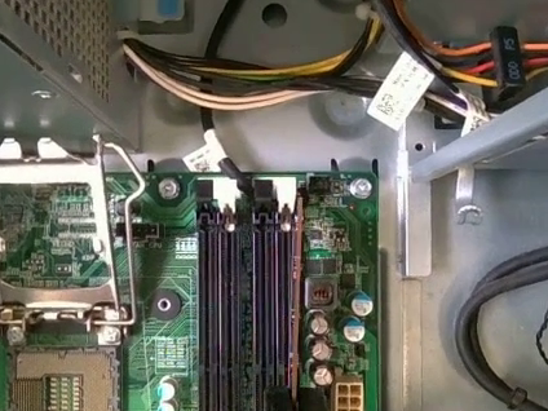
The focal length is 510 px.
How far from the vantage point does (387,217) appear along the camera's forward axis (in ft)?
0.663

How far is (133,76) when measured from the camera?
7.70 inches

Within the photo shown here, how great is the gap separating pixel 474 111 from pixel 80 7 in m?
0.121

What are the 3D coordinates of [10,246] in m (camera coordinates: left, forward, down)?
(0.099, 0.187, 0.015)

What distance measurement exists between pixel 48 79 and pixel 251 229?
0.293 ft

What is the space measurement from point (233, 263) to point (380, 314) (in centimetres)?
6.3

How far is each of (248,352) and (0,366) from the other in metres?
0.094

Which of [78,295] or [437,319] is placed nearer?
[78,295]

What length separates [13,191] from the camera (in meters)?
0.189

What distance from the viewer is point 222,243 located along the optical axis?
0.610 feet

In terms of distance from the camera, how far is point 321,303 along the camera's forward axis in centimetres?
18.5

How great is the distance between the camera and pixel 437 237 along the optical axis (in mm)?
208

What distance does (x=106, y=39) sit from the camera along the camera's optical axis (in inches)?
6.45

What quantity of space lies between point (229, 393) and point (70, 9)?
0.133 meters

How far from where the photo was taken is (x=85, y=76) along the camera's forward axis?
5.59 inches

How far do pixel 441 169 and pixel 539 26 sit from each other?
6.3 centimetres

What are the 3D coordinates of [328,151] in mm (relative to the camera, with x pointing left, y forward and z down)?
(-22, 206, -21)

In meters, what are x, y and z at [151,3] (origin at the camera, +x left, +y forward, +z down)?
(0.049, 0.207, -0.080)

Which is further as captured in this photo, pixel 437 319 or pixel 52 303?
pixel 437 319

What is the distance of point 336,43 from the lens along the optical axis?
8.26 inches
